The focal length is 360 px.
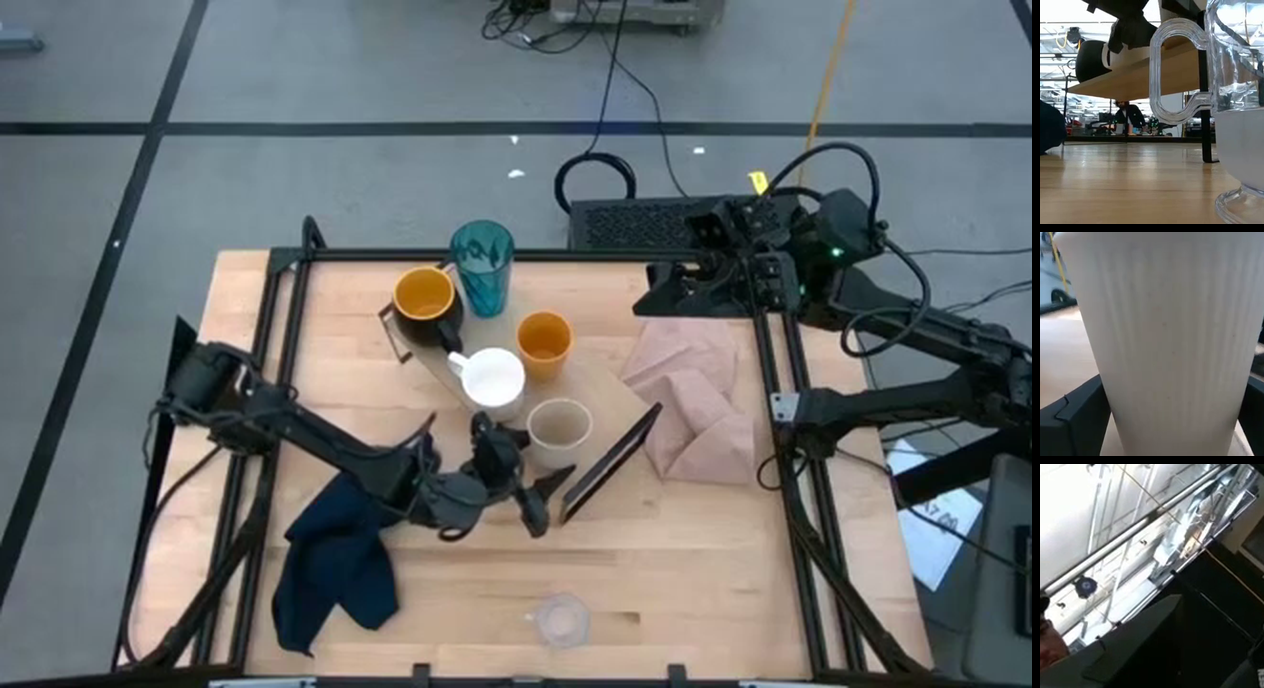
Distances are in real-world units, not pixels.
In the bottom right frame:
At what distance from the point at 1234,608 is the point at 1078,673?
271.4cm

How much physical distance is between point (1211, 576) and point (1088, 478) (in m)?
1.52

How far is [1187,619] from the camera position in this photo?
2.64 metres

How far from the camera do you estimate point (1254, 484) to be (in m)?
4.68

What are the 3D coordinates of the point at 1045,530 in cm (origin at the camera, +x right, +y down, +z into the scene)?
(-93.5, -42.2, 355.0)

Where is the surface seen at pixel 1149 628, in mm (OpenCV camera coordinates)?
(0, 11, 83)

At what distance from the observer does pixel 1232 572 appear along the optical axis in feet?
9.31

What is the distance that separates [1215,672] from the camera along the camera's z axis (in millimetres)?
2469

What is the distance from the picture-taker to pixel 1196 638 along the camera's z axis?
258.0cm

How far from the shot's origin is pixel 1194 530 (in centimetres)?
490.4

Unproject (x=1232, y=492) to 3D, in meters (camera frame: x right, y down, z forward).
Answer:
(1.081, -1.134, 4.757)

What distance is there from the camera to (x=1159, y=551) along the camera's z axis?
4992 millimetres

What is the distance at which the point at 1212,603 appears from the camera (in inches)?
106.56

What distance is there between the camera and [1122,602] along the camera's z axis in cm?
513.7

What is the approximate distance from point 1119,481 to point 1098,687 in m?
3.87
